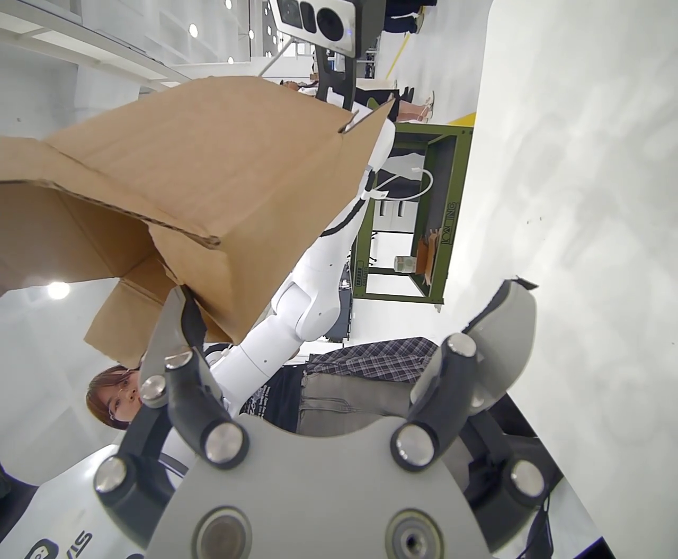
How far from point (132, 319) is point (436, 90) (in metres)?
2.578

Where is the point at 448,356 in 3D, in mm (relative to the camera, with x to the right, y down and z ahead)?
(36, 28, 75)

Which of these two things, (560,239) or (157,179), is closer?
(157,179)

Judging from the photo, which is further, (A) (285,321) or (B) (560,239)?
(A) (285,321)

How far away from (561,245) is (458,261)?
0.251 meters

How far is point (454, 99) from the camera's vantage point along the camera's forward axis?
5.548 ft

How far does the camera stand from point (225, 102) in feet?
0.350

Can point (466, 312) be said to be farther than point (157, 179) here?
Yes

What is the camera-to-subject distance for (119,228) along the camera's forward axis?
0.119 metres

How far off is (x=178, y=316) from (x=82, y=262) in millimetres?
64

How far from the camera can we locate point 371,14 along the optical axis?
0.404 ft

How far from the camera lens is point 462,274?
0.508 meters

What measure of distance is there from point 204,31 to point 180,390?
7139mm

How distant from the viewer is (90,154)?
0.248ft

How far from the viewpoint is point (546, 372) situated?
286mm

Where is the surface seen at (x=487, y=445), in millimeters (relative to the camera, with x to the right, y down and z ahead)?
(49, 56, 73)

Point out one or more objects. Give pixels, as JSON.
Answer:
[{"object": "green rack", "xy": [453, 211]}]

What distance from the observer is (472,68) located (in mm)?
1437
